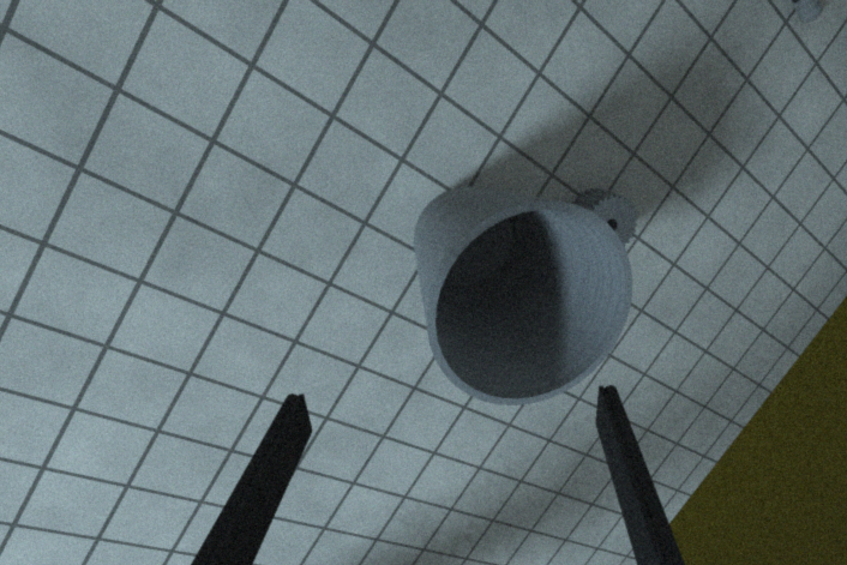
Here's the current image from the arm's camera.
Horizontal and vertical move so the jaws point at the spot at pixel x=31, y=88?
left by 16.1 cm, up by 6.5 cm
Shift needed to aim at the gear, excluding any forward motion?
right by 7.4 cm, up by 0.2 cm
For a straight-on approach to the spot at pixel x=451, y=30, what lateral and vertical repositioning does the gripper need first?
left by 0.7 cm, up by 8.6 cm
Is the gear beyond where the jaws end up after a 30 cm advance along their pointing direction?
nope
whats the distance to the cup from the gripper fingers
about 13.0 cm
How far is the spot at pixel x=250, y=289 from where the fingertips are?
about 15.8 cm
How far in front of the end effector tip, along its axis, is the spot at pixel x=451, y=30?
about 15.5 cm
